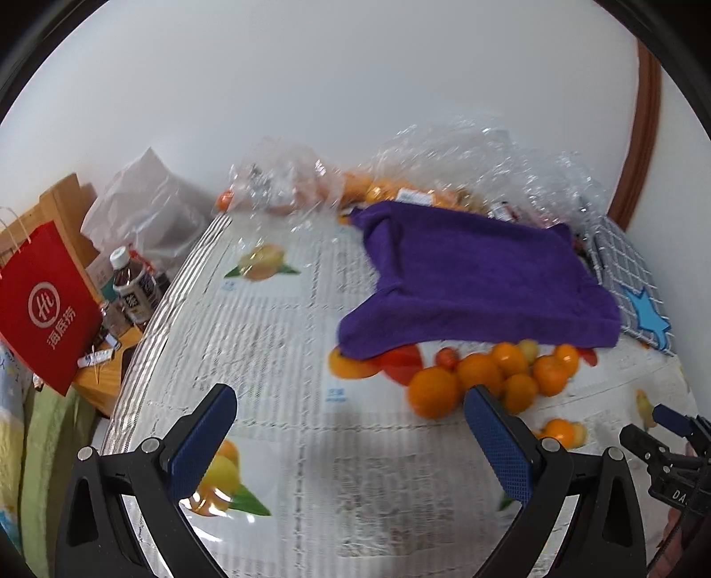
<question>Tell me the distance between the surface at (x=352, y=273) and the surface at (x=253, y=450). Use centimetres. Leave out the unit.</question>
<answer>21.2</answer>
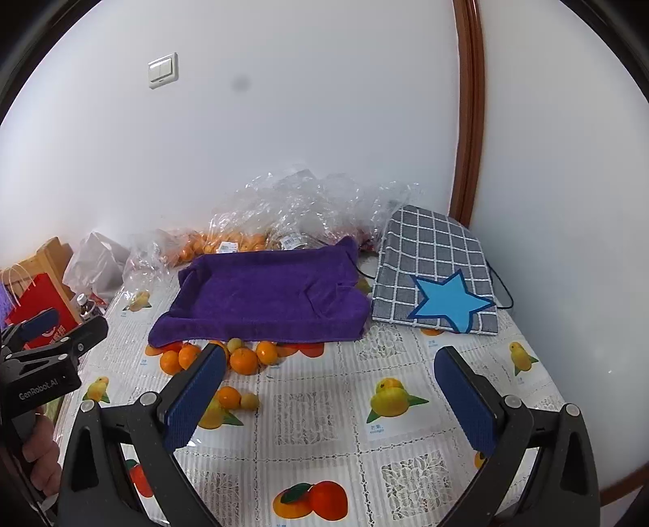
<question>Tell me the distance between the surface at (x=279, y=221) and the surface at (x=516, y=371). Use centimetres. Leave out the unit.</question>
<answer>59.5</answer>
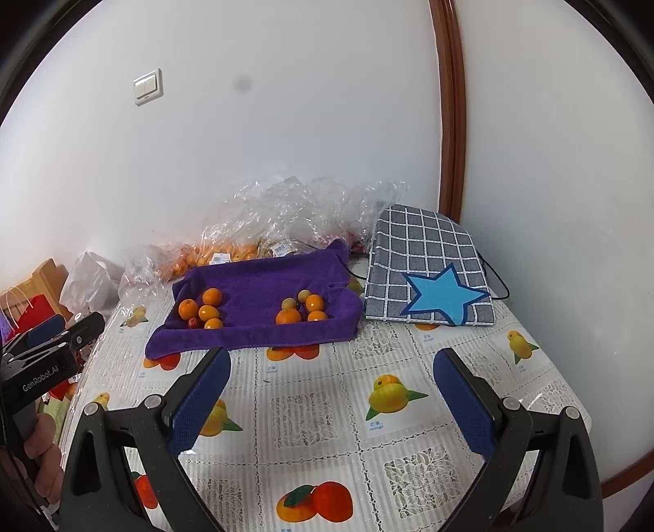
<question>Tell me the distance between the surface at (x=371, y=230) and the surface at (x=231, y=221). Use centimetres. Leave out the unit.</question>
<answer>35.6</answer>
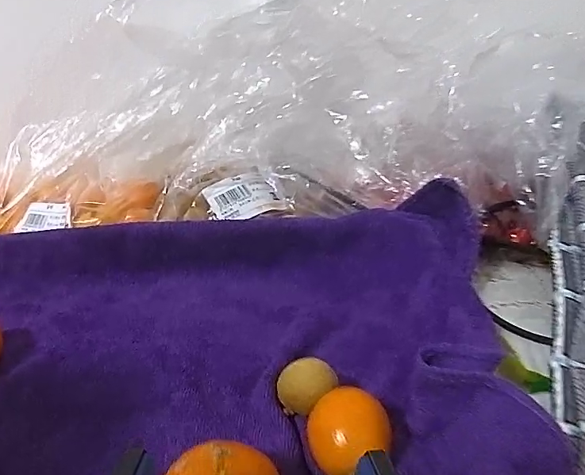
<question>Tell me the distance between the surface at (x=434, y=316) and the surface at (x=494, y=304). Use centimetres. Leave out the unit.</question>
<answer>7.2</answer>
